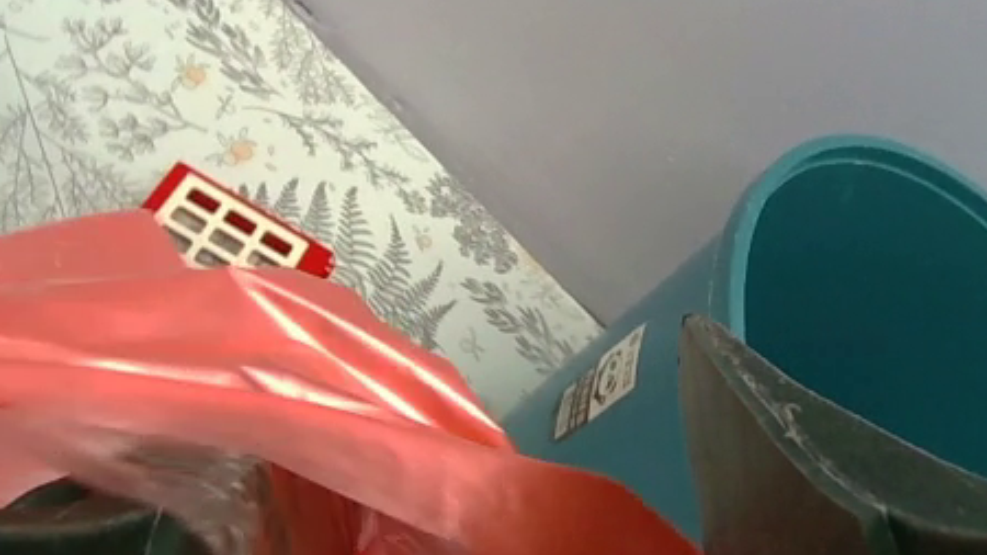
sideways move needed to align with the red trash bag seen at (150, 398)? left: 43 mm
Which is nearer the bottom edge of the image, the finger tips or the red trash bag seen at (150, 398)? the red trash bag seen at (150, 398)
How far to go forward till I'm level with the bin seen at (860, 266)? approximately 162 mm
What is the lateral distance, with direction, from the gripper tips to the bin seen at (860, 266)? right: 150 mm
